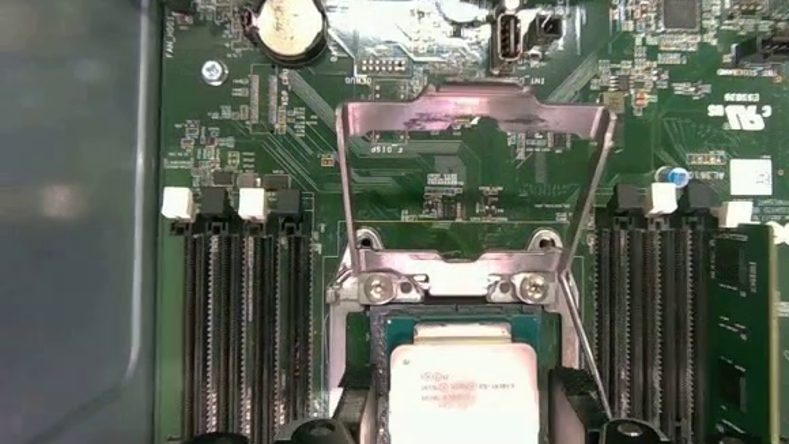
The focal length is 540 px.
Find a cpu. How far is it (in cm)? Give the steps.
Position in the image: (463, 411)
Opposite edges: (388, 410), (539, 410)
Span in pixels = 539 - 388 = 151 px
Physical span: about 4.4 cm
Distance from the camera = focal length * physical span / span in pixels = 540 * 4.4 / 151 = 15.7 cm
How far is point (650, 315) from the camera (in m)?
0.166
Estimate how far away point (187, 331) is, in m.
0.161
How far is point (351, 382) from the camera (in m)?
0.144
